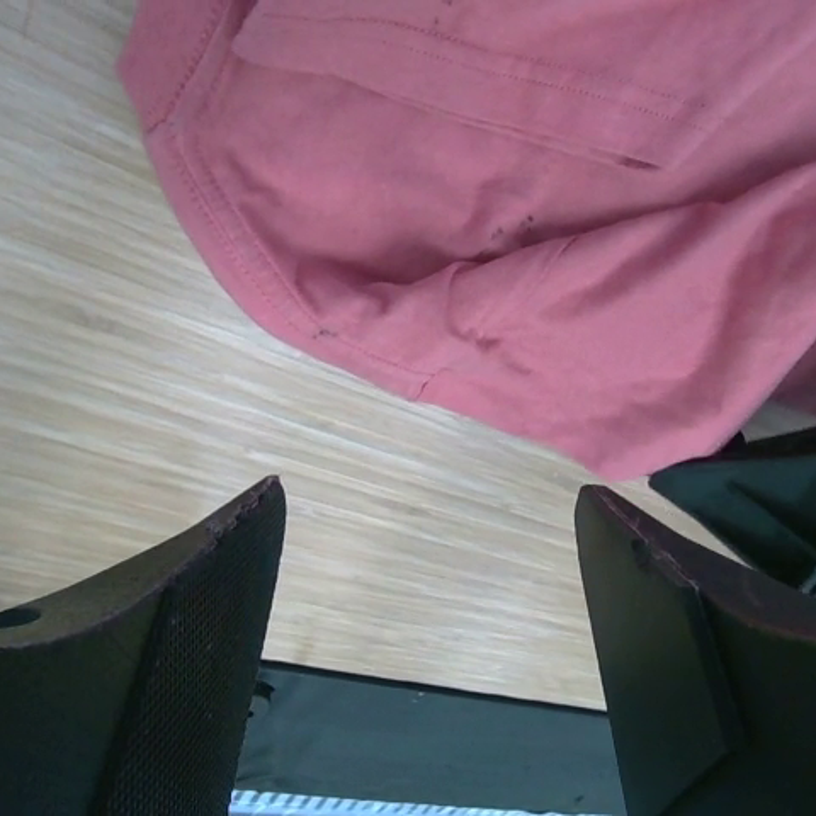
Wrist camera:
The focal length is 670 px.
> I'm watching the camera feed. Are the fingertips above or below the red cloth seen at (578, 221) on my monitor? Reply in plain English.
The fingertips appear below the red cloth seen at (578, 221) in the shot.
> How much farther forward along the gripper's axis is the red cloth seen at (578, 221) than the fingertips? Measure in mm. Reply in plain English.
131 mm forward.
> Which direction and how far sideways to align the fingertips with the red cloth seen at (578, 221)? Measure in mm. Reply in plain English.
My estimate is 52 mm to the right.
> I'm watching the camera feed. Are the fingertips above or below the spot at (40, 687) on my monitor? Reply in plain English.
The fingertips appear above the spot at (40, 687) in the photo.
